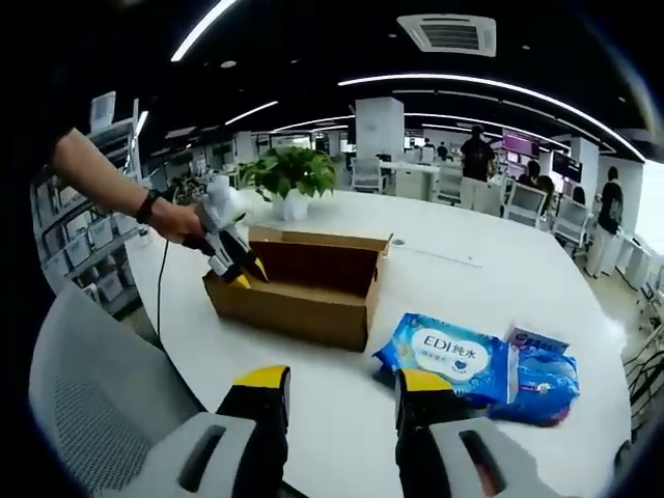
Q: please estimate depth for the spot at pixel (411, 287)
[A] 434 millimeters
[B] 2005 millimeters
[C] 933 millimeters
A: [A]
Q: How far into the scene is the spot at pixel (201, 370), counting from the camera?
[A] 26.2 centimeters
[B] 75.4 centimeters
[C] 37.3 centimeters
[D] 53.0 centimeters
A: [A]
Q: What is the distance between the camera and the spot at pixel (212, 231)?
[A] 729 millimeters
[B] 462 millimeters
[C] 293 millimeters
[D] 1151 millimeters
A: [C]
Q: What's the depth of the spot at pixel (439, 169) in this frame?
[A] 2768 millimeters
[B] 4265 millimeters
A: [A]
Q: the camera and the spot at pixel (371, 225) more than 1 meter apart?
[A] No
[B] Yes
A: [A]
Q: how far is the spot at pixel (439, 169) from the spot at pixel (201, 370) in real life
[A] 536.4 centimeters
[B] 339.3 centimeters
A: [B]
